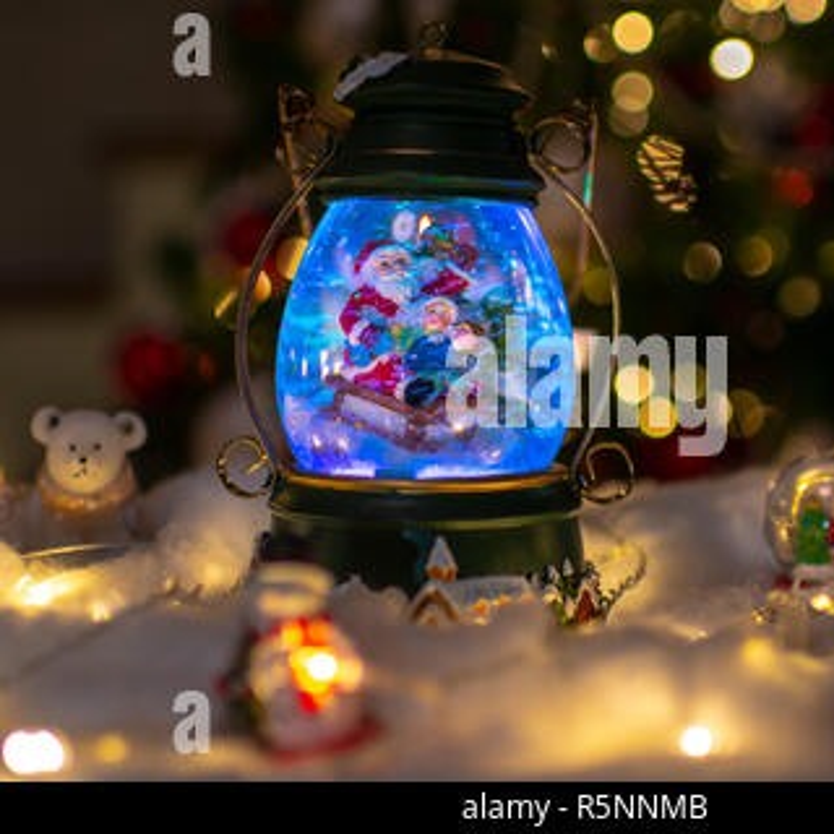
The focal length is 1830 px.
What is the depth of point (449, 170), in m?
0.719
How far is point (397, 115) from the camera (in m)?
0.725
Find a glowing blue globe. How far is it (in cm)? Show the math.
Pixel: (426, 342)
Edges: (277, 387), (564, 301)
Size in pixels = √((564 - 277)² + (387 - 301)²) = 300 px
Physical size ≈ 11.9 cm
Depth = focal length × physical size / size in pixels = 1830 × 11.9 / 300 = 72.6 cm
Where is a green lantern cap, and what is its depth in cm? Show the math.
Pixel: (433, 131)
Edges: (340, 144), (517, 126)
Size in pixels = √((517 - 340)² + (144 - 126)²) = 178 px
Physical size ≈ 7.1 cm
Depth = focal length × physical size / size in pixels = 1830 × 7.1 / 178 = 73.0 cm
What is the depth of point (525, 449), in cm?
74.4
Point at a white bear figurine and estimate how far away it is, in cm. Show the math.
Pixel: (82, 480)
Edges: (66, 543), (100, 413)
Size in pixels = √((100 - 66)² + (543 - 413)²) = 134 px
Physical size ≈ 6.0 cm
Depth = focal length × physical size / size in pixels = 1830 × 6.0 / 134 = 81.9 cm
